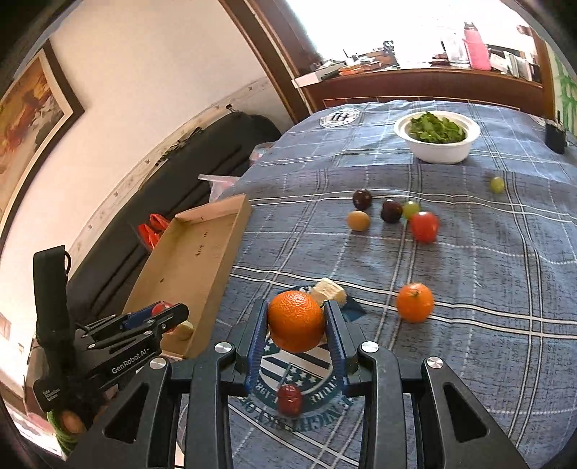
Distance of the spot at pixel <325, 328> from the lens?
About 111 mm.
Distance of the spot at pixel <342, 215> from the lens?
About 303 mm.
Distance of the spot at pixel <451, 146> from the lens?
About 224 mm.
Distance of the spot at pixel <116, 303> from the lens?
About 1006 mm.
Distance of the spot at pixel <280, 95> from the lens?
About 1234 mm.
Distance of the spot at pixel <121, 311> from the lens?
About 1021 mm.
